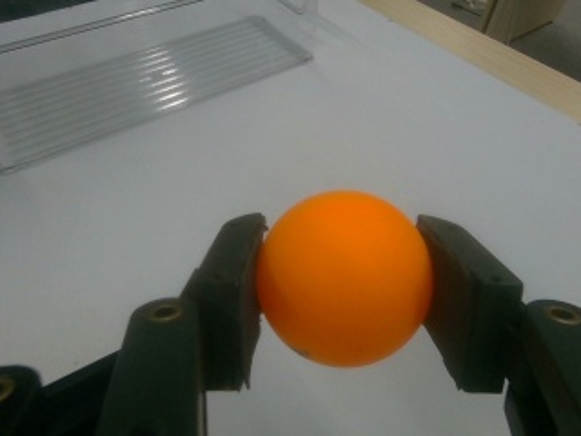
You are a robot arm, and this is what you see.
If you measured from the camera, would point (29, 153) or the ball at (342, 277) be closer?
the ball at (342, 277)
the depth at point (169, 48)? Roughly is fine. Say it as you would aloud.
thirty-two centimetres
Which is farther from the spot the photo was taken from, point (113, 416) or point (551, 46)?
point (551, 46)
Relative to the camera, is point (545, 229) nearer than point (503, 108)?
yes
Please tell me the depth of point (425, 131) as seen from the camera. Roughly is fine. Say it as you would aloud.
twenty-eight centimetres
